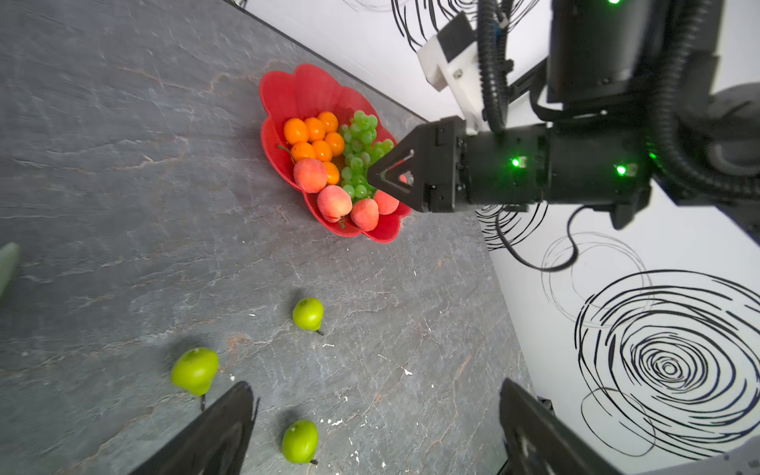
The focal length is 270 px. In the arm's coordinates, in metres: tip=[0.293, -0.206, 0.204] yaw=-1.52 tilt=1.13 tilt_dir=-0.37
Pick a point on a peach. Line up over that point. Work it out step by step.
Peach: pixel (333, 200)
Where the gripper would land: (218, 398)
Error right in the picture ≈ 0.066 m
Error up in the picture ≈ 0.199 m
Picture right, in the arm's axes = (cos(yaw), sin(yaw)) = (cos(-1.52), sin(-1.52)) = (0.051, -0.999)
Picture up, in the arm's axes = (-sin(yaw), cos(yaw)) = (0.999, 0.051)
Move = error right × picture right + error up × picture up = 0.066 × (0.051, -0.999) + 0.199 × (0.999, 0.051) = (0.202, -0.056) m
Goal = tip + move = (0.293, -0.206) + (0.202, -0.056) = (0.495, -0.262) m
Distance to move = √(0.202² + (-0.056)²) = 0.210 m
Lined up to begin with (within 0.02 m)? 0.210 ≥ 0.02, so no
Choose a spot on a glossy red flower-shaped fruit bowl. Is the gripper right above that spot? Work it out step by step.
Glossy red flower-shaped fruit bowl: pixel (304, 93)
Where the gripper would land: (218, 398)
Error right in the picture ≈ 0.009 m
Error up in the picture ≈ 0.347 m
Picture right, in the arm's axes = (cos(yaw), sin(yaw)) = (cos(-1.52), sin(-1.52)) = (0.051, -0.999)
Picture up, in the arm's axes = (-sin(yaw), cos(yaw)) = (0.999, 0.051)
Move = error right × picture right + error up × picture up = 0.009 × (0.051, -0.999) + 0.347 × (0.999, 0.051) = (0.347, 0.009) m
Goal = tip + move = (0.293, -0.206) + (0.347, 0.009) = (0.640, -0.197) m
Distance to move = √(0.347² + 0.009²) = 0.347 m
Lined up (within 0.02 m)? 0.347 ≥ 0.02, so no
